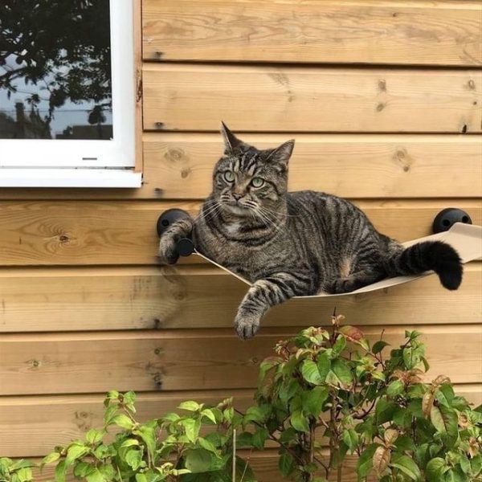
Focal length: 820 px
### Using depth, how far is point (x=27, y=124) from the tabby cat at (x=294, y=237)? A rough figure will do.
0.5 m

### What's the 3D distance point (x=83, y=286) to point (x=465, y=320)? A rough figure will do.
0.7 m

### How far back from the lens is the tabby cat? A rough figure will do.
1.3 m

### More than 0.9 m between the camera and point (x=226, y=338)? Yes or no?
yes

